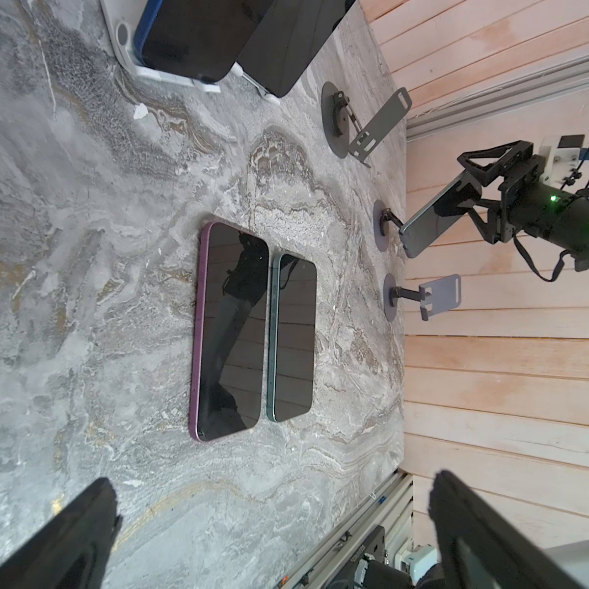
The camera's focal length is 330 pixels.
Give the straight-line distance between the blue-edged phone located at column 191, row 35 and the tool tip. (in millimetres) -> 213
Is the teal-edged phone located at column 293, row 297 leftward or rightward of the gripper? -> right
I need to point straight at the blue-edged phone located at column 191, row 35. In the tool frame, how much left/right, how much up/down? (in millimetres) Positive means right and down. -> -42, -130
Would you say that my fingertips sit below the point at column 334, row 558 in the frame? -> No.
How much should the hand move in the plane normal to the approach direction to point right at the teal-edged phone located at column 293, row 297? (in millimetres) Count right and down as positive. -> 23, 50
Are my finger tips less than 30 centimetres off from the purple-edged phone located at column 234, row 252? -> Yes.
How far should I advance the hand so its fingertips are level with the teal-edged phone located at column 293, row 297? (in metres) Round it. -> 0.23
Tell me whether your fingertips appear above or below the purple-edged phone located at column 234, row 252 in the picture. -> Below.
